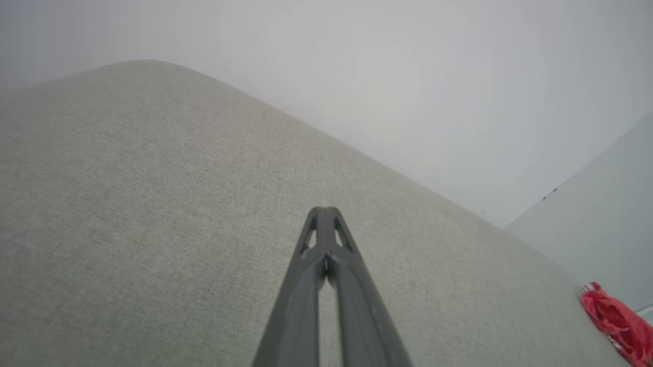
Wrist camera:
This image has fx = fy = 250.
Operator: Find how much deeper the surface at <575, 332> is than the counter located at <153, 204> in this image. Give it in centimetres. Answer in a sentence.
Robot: The distance from the camera to the surface at <575, 332> minus the distance to the counter located at <153, 204> comes out to 13.1 centimeters.
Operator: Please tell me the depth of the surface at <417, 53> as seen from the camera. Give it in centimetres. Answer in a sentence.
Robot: Judging by eye, the surface at <417, 53> is 53.4 centimeters from the camera.
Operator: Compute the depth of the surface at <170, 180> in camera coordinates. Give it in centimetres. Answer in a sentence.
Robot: Measured from the camera, the surface at <170, 180> is 22.4 centimeters away.
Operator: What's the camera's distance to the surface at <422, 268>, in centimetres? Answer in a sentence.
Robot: From the lens, the surface at <422, 268> is about 28.0 centimeters away.
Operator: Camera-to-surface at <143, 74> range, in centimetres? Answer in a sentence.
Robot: The distance between the camera and the surface at <143, 74> comes out to 35.4 centimeters.
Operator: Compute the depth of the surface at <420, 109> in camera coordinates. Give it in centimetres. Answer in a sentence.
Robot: The depth of the surface at <420, 109> is 60.5 centimeters.
